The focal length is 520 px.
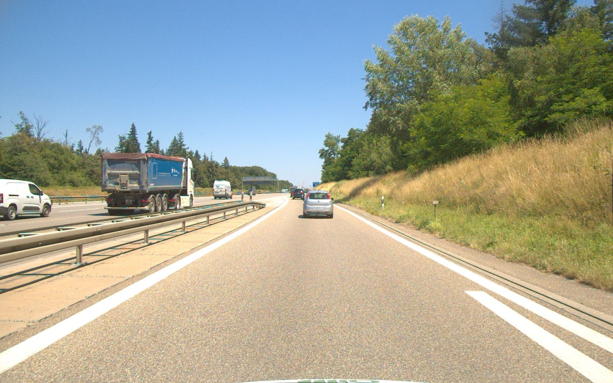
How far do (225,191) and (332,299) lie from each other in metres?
71.8

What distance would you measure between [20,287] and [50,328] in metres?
2.95

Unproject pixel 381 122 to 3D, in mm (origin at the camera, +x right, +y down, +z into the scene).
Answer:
(8406, -7536, 62142)

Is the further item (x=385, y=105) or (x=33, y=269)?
(x=385, y=105)

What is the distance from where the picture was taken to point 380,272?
9.54m

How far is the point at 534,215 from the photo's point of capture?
45.3 feet

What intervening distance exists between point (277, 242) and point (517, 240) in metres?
6.43

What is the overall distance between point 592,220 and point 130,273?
9731 millimetres

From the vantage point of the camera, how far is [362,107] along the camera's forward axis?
62118mm

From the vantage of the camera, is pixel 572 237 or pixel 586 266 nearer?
pixel 586 266

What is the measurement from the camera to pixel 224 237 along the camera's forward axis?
52.9ft

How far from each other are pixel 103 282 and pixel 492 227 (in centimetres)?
1041

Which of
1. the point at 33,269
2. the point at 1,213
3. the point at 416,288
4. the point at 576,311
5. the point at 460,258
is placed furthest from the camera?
the point at 1,213

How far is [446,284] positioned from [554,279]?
200 cm

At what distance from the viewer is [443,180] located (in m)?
27.9

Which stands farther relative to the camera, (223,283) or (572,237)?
(572,237)

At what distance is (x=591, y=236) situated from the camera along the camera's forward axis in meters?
10.2

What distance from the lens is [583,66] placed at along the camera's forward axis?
32.6 m

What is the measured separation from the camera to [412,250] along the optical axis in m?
13.2

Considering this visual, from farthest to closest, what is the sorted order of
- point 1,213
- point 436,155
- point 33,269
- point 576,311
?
point 436,155 > point 1,213 > point 33,269 > point 576,311

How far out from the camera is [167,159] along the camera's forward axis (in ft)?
104

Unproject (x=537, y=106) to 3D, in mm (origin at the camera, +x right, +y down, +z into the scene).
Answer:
(15483, -5332, 35308)

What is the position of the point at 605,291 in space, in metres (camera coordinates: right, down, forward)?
(4.41, 1.47, 7.72)
